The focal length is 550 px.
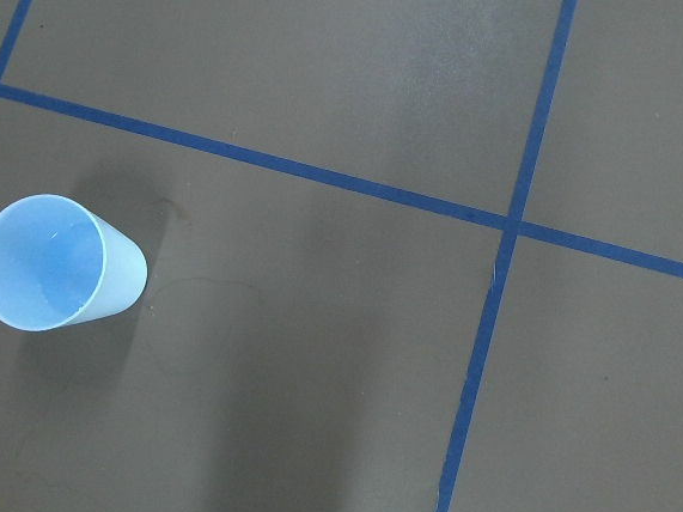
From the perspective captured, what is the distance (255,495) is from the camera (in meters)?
0.37

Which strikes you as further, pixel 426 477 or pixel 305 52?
pixel 305 52

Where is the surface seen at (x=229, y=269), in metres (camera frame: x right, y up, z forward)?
(-0.079, -0.010, 0.389)

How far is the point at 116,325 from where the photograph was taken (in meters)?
0.39

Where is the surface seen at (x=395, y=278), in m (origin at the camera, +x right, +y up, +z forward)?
(0.037, -0.015, 0.383)

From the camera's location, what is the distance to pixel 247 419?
376 millimetres

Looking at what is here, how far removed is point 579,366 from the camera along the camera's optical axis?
370 mm

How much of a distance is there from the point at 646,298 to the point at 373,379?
19.3cm

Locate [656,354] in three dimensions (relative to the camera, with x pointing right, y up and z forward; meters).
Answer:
(0.211, -0.066, 0.369)

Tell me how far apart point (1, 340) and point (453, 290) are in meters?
0.32

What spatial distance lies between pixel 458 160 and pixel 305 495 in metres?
0.25

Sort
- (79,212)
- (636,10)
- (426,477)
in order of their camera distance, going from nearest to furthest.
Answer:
(79,212), (426,477), (636,10)

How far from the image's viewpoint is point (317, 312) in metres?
0.38

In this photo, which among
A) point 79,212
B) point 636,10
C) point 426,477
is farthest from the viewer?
point 636,10

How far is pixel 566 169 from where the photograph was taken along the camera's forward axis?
1.270 ft

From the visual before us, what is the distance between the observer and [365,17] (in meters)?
0.41

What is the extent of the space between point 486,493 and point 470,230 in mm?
175

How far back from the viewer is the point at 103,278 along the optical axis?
1.021ft

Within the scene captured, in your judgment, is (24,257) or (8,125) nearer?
(24,257)

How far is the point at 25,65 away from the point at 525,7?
0.38 metres

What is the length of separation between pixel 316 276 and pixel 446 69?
17.8cm

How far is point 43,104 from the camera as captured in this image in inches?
16.17
